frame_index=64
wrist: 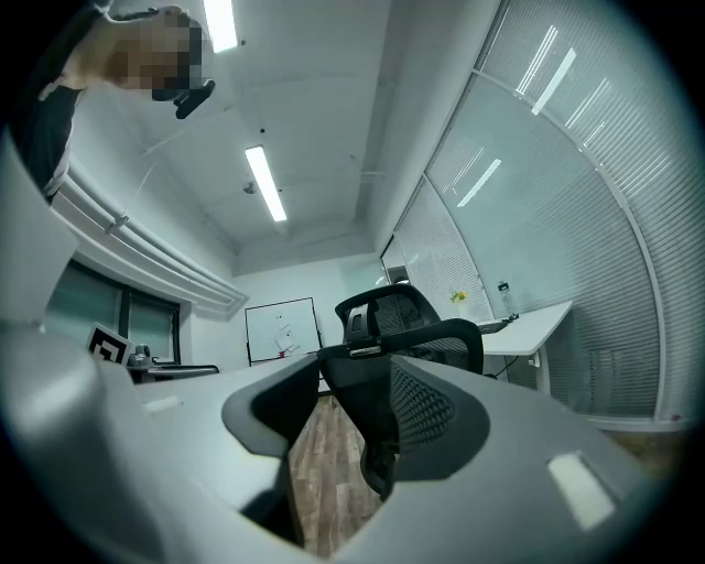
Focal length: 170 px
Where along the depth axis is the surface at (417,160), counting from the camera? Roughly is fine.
roughly 1.6 m

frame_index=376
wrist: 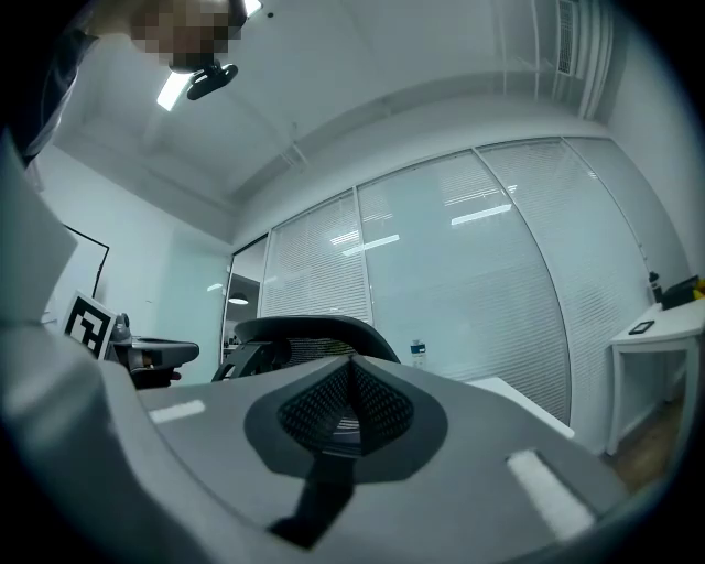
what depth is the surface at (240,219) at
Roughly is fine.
roughly 2.3 m

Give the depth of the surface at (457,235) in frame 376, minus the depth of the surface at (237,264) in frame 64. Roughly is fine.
-2.3 m

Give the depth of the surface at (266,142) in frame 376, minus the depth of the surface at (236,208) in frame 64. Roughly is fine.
-0.8 m

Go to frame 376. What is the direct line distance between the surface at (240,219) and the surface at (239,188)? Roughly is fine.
roughly 0.5 m

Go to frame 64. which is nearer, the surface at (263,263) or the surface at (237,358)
the surface at (237,358)

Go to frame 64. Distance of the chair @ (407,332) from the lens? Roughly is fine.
roughly 0.4 m

